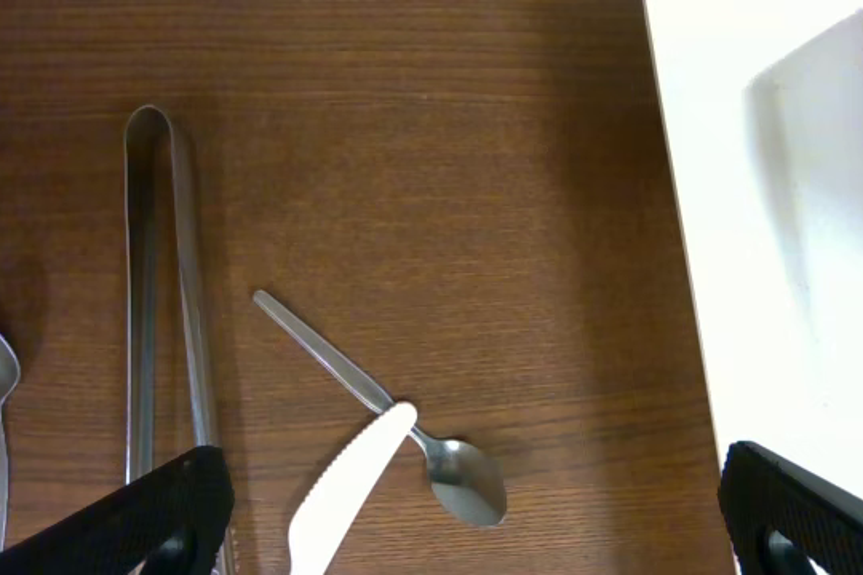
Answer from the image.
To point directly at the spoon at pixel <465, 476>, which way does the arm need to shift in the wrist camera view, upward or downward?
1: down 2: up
1
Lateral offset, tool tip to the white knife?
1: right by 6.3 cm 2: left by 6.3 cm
2
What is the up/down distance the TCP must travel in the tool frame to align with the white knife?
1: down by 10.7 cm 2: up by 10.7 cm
1
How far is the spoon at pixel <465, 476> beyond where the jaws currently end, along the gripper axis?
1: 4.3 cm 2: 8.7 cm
2
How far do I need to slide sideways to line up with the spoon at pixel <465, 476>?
Left by 0.5 cm.
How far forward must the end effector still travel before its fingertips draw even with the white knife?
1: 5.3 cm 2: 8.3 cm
2
